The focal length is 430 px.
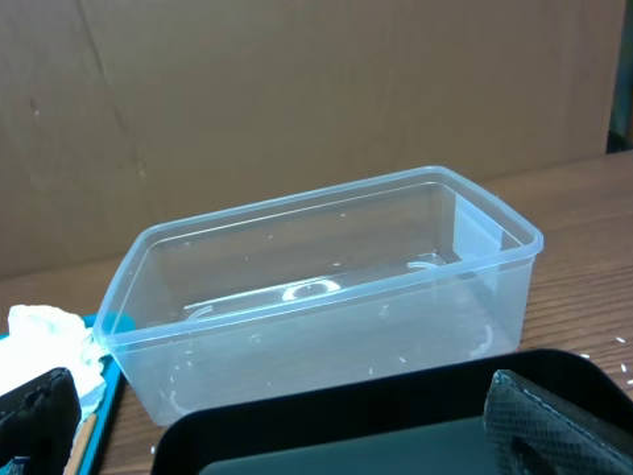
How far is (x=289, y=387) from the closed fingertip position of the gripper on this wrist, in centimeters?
23.2

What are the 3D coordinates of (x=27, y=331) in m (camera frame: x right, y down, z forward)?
(-0.274, 0.089, 0.381)

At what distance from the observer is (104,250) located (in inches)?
24.48

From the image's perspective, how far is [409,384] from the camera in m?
0.278

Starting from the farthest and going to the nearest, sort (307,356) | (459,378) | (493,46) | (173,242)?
(493,46), (173,242), (307,356), (459,378)

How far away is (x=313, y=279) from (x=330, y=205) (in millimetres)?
87

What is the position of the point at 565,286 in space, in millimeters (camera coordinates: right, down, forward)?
(222, 44, 402)

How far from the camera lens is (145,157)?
1.858ft

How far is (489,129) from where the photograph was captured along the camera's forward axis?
615 millimetres

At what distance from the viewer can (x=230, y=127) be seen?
0.564 meters

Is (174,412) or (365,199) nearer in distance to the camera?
(174,412)

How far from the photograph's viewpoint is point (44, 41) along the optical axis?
1.593 feet

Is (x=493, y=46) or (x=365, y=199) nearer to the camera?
(x=365, y=199)

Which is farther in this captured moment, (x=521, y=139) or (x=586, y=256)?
(x=521, y=139)

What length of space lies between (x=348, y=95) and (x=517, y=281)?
1.169 ft

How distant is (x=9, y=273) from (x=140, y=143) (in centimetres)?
30.7

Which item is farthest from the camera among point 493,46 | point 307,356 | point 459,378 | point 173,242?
point 493,46

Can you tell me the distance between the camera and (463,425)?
285mm

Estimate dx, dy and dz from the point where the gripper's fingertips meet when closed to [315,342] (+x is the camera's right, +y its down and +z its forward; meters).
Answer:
(0.007, 0.038, 0.201)

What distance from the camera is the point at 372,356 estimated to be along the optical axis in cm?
31.3

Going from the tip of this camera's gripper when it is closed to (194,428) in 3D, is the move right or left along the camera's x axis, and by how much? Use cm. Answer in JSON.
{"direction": "left", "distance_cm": 7.1}

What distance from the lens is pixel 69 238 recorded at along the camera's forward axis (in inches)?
23.84

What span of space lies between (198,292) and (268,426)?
213mm

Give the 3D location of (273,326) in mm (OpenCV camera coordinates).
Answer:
(-29, 59, 281)

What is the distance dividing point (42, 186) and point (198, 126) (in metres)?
0.239

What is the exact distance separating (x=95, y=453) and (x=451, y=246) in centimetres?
36.2

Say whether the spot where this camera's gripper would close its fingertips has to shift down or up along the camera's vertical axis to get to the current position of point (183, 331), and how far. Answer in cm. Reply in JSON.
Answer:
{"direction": "down", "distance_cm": 2.6}
